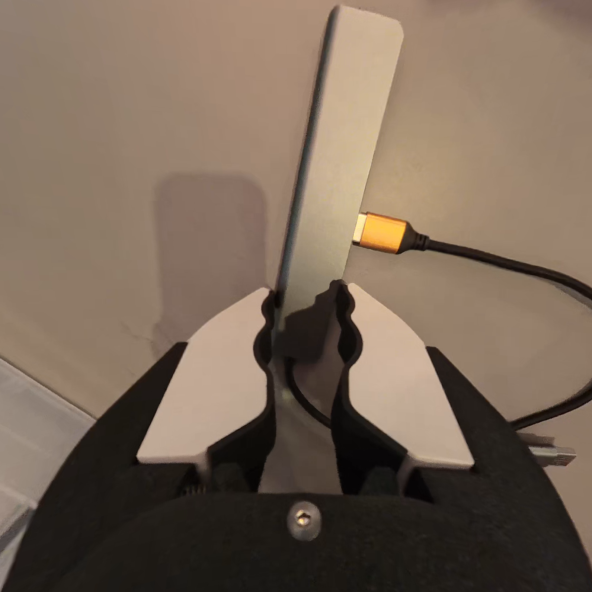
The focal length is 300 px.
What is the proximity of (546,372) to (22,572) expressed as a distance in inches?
8.13

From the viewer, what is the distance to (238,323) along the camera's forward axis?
102 millimetres

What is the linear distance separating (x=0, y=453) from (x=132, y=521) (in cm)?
12.3

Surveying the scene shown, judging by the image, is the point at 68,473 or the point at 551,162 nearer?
the point at 68,473

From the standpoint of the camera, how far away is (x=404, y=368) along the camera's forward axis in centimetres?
8.3

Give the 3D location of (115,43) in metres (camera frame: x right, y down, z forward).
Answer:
(-0.069, -0.096, 0.123)

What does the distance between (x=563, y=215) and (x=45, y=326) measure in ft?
0.829

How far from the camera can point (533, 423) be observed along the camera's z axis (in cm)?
15.8

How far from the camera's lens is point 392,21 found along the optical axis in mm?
113

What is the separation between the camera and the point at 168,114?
0.128 m

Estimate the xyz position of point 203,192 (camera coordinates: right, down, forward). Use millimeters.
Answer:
(-40, -45, 136)

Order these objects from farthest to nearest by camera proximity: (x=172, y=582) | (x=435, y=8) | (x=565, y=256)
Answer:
(x=565, y=256), (x=435, y=8), (x=172, y=582)

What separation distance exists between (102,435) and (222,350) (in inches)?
1.37

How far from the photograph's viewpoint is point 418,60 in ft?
0.393

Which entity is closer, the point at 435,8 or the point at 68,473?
the point at 68,473

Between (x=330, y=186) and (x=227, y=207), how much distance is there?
0.046 m

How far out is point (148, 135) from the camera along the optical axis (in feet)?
0.429

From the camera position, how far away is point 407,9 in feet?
0.380

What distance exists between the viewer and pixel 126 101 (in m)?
0.128

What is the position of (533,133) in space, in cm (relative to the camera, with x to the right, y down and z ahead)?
(9.9, -6.7, 12.4)

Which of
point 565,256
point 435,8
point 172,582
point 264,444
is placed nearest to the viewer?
point 172,582

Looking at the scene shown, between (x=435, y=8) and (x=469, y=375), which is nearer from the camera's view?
(x=435, y=8)

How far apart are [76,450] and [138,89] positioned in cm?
13.2
